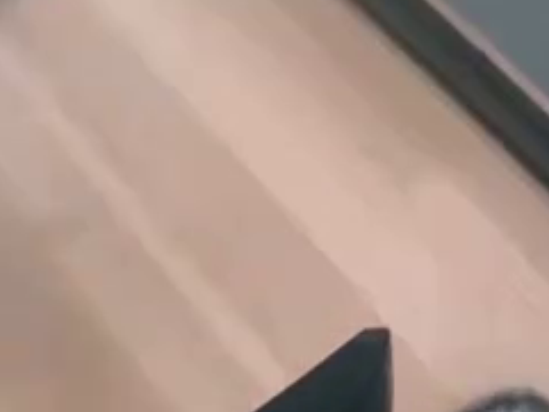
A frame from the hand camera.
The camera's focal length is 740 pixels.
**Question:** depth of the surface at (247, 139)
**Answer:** 37.7 cm from the camera.

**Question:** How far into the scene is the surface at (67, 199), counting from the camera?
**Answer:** It's about 38.0 cm away.

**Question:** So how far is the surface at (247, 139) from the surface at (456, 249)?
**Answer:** The distance is about 11.8 cm.

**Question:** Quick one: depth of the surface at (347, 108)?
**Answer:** Maybe 37.5 cm.

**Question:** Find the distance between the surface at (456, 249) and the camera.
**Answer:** It's roughly 34.0 cm from the lens.

